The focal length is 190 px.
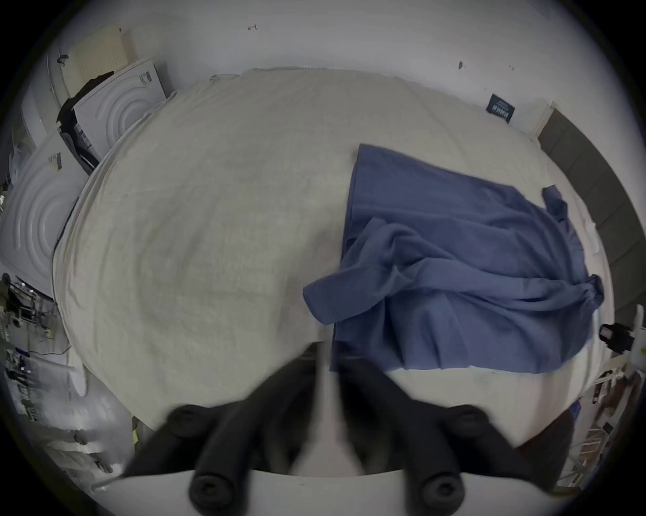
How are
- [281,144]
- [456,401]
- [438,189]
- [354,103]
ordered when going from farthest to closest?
[354,103], [281,144], [438,189], [456,401]

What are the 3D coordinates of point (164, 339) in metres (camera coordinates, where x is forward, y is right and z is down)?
(0.128, -0.148, 0.076)

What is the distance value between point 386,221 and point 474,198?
0.153m

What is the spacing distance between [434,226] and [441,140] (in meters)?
0.224

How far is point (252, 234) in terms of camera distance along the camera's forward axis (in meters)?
0.171

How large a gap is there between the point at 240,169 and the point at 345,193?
13.7cm

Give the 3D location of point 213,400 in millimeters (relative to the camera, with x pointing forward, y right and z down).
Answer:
(109, -89, 115)

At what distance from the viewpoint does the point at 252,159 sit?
219 millimetres

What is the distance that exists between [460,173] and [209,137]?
0.414m

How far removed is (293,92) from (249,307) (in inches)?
18.80

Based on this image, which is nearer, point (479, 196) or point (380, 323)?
point (380, 323)

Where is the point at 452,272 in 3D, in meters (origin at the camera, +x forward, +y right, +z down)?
(0.145, 0.114, 0.012)

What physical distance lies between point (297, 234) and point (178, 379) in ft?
0.572

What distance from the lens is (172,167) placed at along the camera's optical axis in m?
0.226

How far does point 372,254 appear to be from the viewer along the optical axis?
144 mm

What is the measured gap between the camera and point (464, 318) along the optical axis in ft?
0.443

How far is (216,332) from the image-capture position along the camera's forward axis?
0.134 metres

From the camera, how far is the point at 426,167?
21.5 cm

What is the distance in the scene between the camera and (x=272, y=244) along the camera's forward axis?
0.167 m

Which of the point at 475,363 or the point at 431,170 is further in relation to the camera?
the point at 431,170

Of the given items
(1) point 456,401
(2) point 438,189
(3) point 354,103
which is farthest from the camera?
(3) point 354,103

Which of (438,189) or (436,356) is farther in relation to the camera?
(438,189)

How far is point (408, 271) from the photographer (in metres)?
0.146
